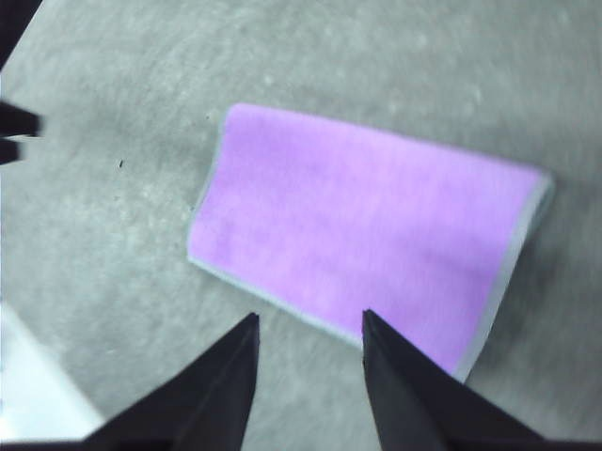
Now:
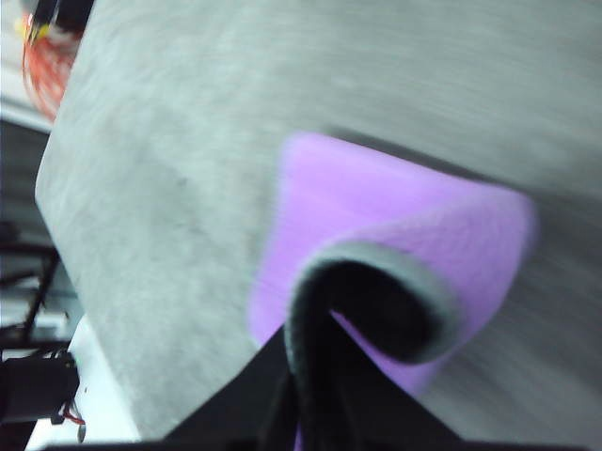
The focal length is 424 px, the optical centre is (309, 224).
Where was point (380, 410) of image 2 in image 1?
on the gripper
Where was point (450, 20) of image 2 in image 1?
[331, 39]
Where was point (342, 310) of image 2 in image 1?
moved
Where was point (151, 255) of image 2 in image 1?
[87, 227]
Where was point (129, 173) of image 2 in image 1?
[61, 168]
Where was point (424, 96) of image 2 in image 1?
[317, 82]
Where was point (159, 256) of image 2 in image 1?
[96, 226]
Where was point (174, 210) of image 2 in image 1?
[112, 188]
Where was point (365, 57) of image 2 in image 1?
[278, 63]
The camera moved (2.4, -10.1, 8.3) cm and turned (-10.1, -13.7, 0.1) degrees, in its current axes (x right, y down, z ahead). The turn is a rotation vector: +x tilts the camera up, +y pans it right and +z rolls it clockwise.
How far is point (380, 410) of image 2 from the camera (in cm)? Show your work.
Match in image 1: it moves with the camera, so can't triangulate
Estimated depth: about 7.5 cm
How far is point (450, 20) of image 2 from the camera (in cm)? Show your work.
Match in image 1: (331, 39)
Lens distortion: small
With the camera's turn undone = (331, 39) rotated by (10.1, 13.7, -0.1) degrees = (444, -70)
Disparity in y = -70 - 20 = -90 px
Pixels from centre = -70 - 224 = -294 px
Depth = (focal length * move down - pixels from centre * move ahead) / disparity = (424 * (-10.1) - (-294) * 8.3) / (-90) = (-4282.4 - (-2440.2)) / (-90) = -1842.2 / (-90) = 20.5 cm
